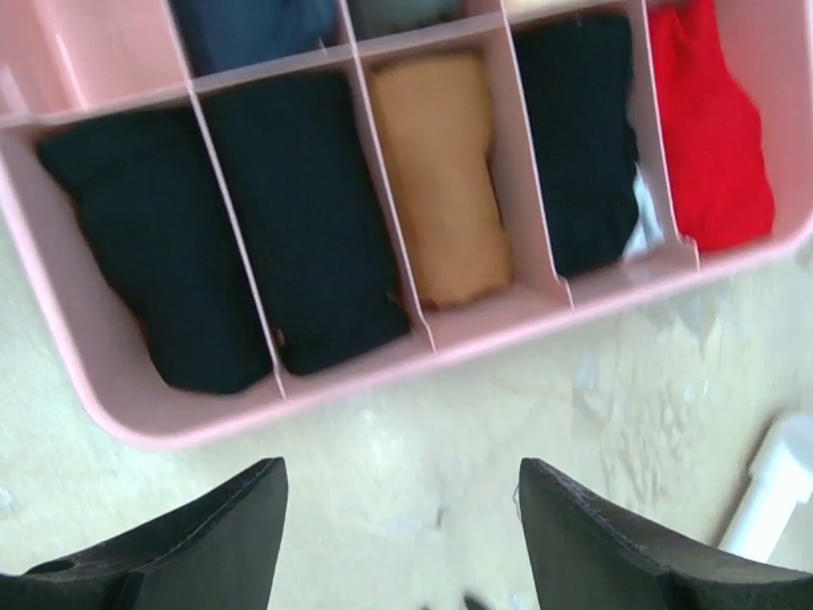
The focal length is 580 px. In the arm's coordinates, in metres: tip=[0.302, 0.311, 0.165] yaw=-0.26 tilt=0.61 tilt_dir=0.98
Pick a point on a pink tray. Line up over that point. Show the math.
Pink tray: at (55, 62)
Where the gripper would land: (359, 394)
Gap right in the image ~ -0.116 m
Gap up in the image ~ 0.129 m
Image right, in the arm's axes = (cos(yaw), sin(yaw)) = (cos(-0.26), sin(-0.26)) = (0.966, -0.257)
Image up, in the arm's axes = (-sin(yaw), cos(yaw)) = (0.257, 0.966)
Move = gap right * image right + gap up * image up = -0.116 * (0.966, -0.257) + 0.129 * (0.257, 0.966) = (-0.079, 0.154) m
New position = tip + move = (0.302, 0.311) + (-0.079, 0.154) = (0.223, 0.465) m
Length of the move = sqrt((-0.079)**2 + 0.154**2) = 0.173 m
Already lined up (within 0.02 m)? 0.173 >= 0.02, so no
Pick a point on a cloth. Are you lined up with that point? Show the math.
Cloth: at (430, 92)
Where the gripper would land: (359, 394)
Gap right in the image ~ 0.033 m
Gap up in the image ~ 0.113 m
Image right, in the arm's axes = (cos(yaw), sin(yaw)) = (cos(-0.26), sin(-0.26)) = (0.966, -0.257)
Image up, in the arm's axes = (-sin(yaw), cos(yaw)) = (0.257, 0.966)
Move = gap right * image right + gap up * image up = 0.033 * (0.966, -0.257) + 0.113 * (0.257, 0.966) = (0.061, 0.101) m
New position = tip + move = (0.302, 0.311) + (0.061, 0.101) = (0.363, 0.412) m
Length of the move = sqrt(0.061**2 + 0.101**2) = 0.118 m
Lined up (within 0.02 m)? 0.118 >= 0.02, so no
